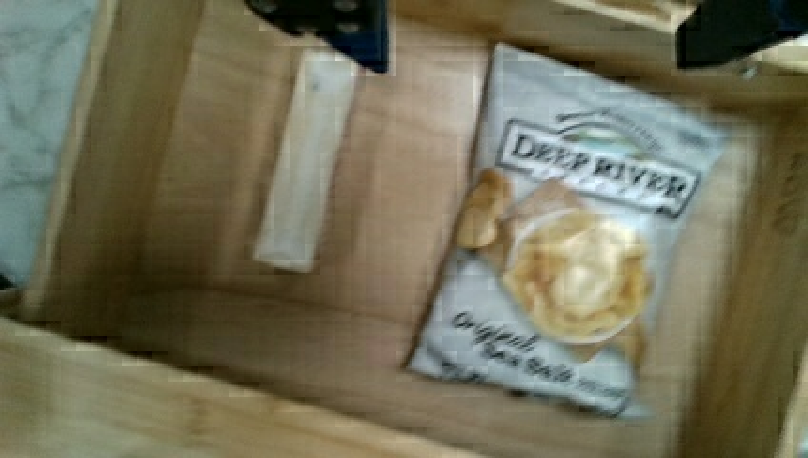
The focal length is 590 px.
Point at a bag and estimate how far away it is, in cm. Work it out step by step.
Pixel: (595, 159)
Edges: (528, 394), (612, 83)
Size in the image = sqrt((612 - 528)^2 + (394 - 83)^2) = 322 px
Actual size ≈ 17.2 cm
Distance = focal length * actual size / size in the image = 590 * 17.2 / 322 = 31.5 cm
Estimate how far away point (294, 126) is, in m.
0.31
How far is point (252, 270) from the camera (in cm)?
34.6
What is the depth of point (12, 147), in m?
0.38
